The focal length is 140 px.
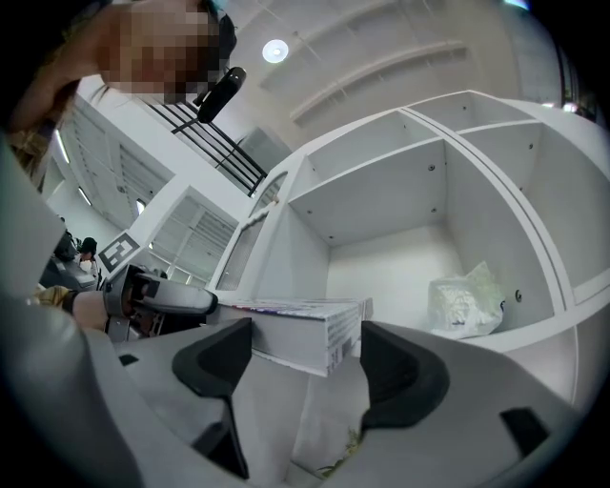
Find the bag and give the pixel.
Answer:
[464,298]

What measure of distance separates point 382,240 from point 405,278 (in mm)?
158

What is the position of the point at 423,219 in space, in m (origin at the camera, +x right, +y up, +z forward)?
(0.298, 0.062, 0.301)

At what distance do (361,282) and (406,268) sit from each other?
0.280ft

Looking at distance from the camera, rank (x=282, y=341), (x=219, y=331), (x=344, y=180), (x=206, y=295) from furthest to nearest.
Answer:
1. (x=344, y=180)
2. (x=206, y=295)
3. (x=282, y=341)
4. (x=219, y=331)

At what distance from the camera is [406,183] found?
0.248m

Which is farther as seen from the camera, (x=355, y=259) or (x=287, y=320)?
(x=355, y=259)

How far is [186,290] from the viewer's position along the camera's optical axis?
0.134m

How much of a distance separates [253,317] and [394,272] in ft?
0.759

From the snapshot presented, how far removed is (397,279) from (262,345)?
22.2cm

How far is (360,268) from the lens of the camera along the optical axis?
28.5cm

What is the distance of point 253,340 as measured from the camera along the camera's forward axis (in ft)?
0.355

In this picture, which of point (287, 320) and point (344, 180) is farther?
point (344, 180)

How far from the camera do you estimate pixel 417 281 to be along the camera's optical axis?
0.641 feet

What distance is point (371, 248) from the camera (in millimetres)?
312

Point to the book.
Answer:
[305,335]

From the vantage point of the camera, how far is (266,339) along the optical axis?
106 millimetres

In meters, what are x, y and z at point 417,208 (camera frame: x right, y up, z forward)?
(0.265, 0.085, 0.284)

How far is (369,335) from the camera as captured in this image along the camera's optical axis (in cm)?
7.0
